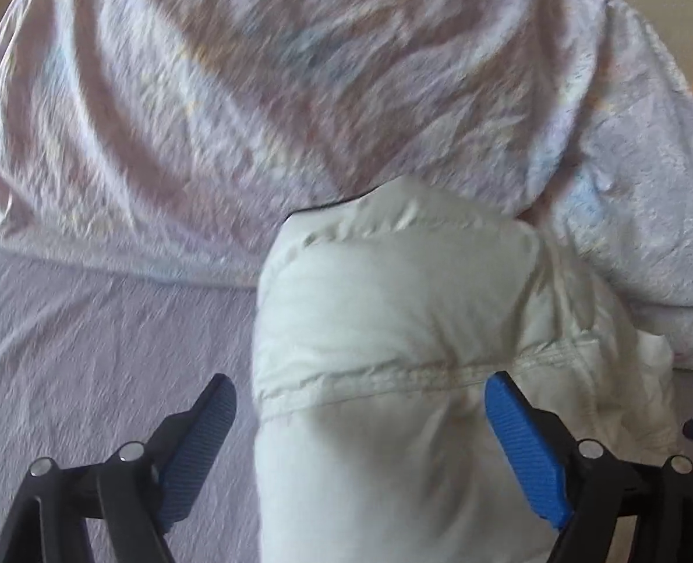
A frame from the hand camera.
What's the depth of the surface at (x=142, y=193) in this frame? In cm, please. Format: JSON
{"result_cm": 23.7}
In terms of depth, which comes first from the camera: the surface at (x=343, y=396) or the surface at (x=191, y=52)? Format: JSON
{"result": "surface at (x=343, y=396)"}
What depth does the camera see the surface at (x=615, y=135) at? In cm, please. Format: JSON
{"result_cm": 24.2}
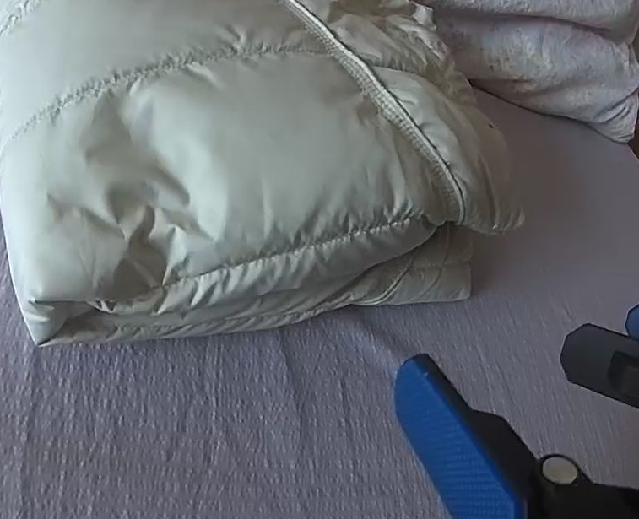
What's the depth of the surface at (x=246, y=22) in this frame? In cm, please. Format: JSON
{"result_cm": 23.8}
In terms of depth, which comes first from the camera: the surface at (x=60, y=257) or the surface at (x=404, y=164)? Format: JSON
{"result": "surface at (x=60, y=257)"}
What depth does the camera see the surface at (x=591, y=64) at? In cm, please. Format: JSON
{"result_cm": 58.0}
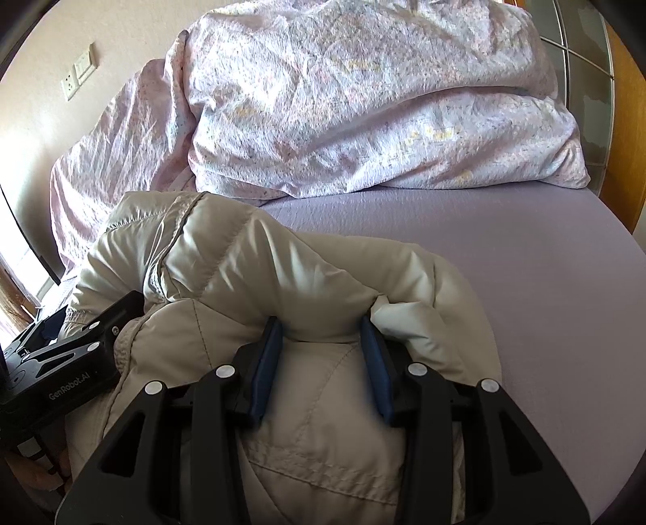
What's the depth of the surface at (x=288, y=179) in this frame? In cm, please. Format: JSON
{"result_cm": 28.7}
In terms of depth, which comes first from the camera: the surface at (x=506, y=368) or the surface at (x=242, y=95)? Format: JSON
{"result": "surface at (x=506, y=368)"}
What depth does the camera see the surface at (x=368, y=444) at? In cm, please. Format: JSON
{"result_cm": 6.4}
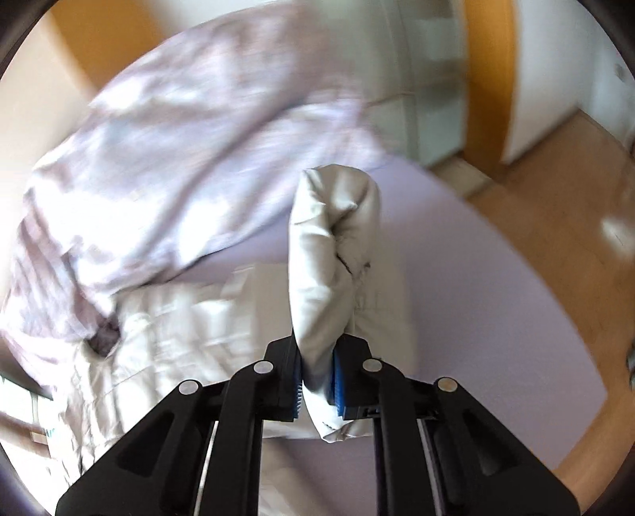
What's the depth of the surface at (x=131, y=176) in this frame? In cm, please. Format: JSON
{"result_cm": 23.3}
In terms of depth, which comes first from the camera: the surface at (x=350, y=102) or the surface at (x=441, y=93)? Format: JSON
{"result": "surface at (x=350, y=102)"}
What depth does the camera see the surface at (x=268, y=163) at? In cm, please. Format: JSON
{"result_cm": 28.9}
